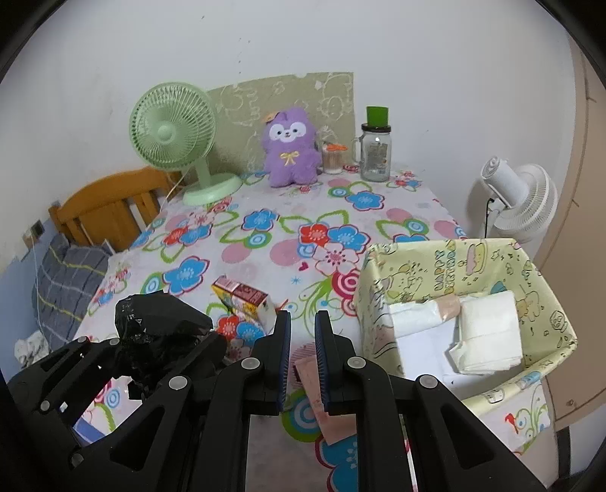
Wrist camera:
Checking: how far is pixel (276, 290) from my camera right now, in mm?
Around 305 millimetres

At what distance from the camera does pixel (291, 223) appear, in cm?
Around 42.2 centimetres

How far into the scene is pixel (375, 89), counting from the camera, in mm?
Around 486 millimetres

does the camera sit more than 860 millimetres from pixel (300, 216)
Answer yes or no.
No

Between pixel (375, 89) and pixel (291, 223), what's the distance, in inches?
Around 18.0 inches

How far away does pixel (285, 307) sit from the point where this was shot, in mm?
Around 283 millimetres

